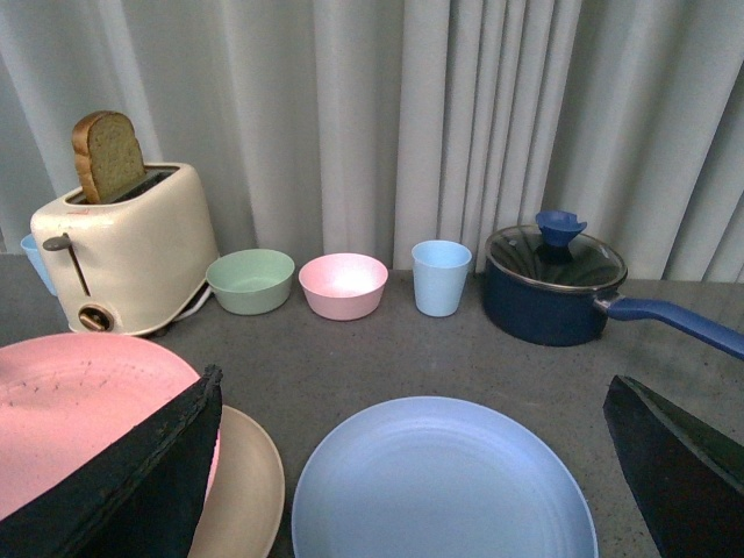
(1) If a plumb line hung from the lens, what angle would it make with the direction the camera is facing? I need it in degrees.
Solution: 59
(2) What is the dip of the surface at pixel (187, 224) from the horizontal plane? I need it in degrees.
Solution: 85
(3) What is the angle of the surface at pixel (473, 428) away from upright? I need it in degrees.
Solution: 60
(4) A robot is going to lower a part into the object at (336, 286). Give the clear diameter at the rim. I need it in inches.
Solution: 4.2
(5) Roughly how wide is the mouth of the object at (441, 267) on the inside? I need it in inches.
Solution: 2.7
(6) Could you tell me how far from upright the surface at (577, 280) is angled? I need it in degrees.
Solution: 86
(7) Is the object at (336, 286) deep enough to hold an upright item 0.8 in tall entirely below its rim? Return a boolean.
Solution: true
